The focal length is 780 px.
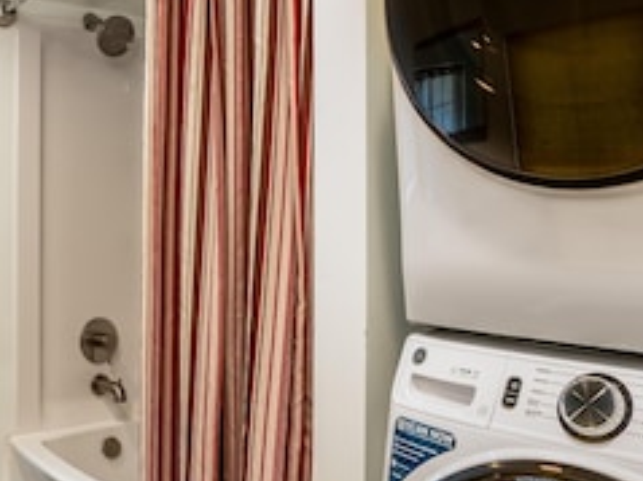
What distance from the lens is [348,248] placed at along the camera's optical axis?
147cm

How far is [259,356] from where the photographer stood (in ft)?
5.36

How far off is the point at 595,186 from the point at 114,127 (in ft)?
7.47

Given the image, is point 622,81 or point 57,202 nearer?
point 622,81

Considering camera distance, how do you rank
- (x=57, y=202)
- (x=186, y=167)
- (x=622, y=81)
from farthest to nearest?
(x=57, y=202) > (x=186, y=167) > (x=622, y=81)

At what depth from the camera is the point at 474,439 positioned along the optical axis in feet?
3.90

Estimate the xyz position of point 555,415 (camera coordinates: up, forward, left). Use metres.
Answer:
(-0.23, 1.14, -0.29)

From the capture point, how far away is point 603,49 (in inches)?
43.0

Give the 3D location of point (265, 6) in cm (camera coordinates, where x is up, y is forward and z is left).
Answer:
(49, 164, 12)

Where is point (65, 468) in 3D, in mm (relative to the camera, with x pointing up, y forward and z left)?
(-771, 2528, 857)

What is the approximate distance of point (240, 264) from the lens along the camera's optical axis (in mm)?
1732

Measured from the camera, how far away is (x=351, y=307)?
1.47m

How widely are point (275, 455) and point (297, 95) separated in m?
0.72

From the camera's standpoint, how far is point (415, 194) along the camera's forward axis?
4.31ft

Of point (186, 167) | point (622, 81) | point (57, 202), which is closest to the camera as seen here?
point (622, 81)

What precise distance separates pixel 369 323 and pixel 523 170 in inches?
16.6

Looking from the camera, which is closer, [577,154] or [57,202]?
[577,154]

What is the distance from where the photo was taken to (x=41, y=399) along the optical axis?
2.84 meters

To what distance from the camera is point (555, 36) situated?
1130 mm

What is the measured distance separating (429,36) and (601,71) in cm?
26

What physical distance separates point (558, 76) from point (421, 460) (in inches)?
22.9

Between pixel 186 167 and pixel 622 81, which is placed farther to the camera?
pixel 186 167

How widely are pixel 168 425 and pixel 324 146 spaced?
0.78 meters
